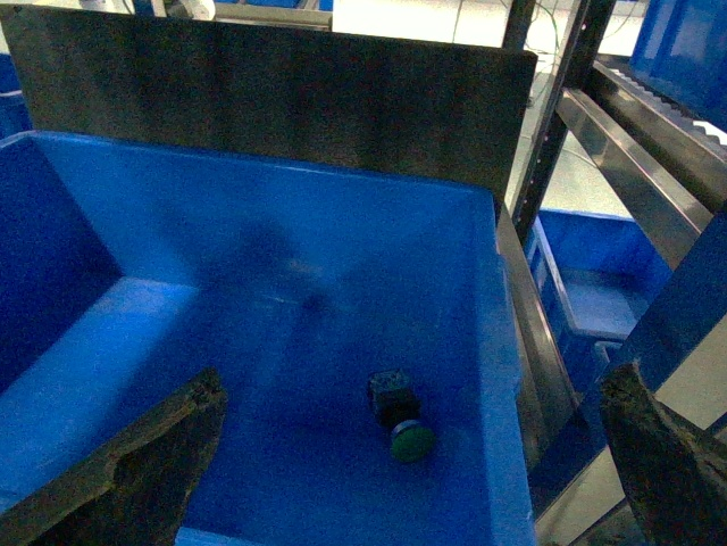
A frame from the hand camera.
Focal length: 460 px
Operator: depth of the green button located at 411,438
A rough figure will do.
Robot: Its depth is about 0.35 m.
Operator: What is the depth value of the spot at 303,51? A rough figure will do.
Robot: Estimated at 0.38 m.
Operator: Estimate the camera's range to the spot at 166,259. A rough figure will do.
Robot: I'd say 0.51 m.
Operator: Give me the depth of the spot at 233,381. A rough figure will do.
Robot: That's 0.43 m.
